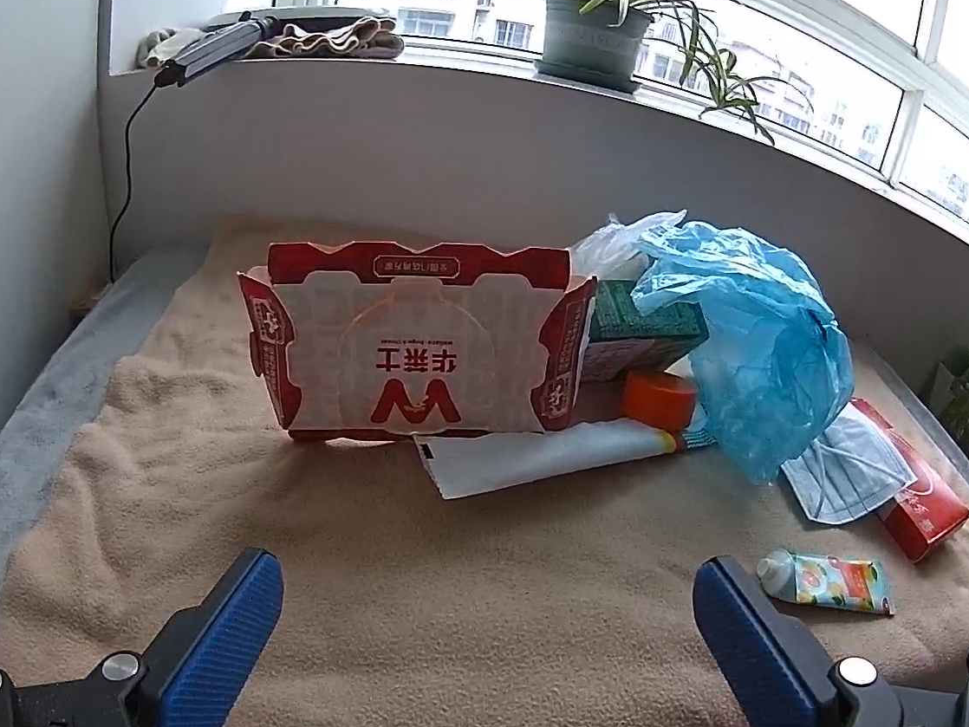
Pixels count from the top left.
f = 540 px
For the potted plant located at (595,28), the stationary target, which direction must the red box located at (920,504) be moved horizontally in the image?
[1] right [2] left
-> [2] left
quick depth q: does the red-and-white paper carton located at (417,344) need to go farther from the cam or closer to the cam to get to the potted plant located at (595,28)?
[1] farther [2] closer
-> [1] farther
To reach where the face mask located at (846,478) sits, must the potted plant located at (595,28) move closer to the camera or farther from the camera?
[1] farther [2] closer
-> [2] closer
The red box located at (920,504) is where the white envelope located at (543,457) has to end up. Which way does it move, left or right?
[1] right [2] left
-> [1] right
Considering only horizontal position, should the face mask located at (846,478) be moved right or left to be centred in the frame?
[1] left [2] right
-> [1] left
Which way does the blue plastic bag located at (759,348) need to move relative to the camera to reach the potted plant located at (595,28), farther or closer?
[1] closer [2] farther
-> [2] farther
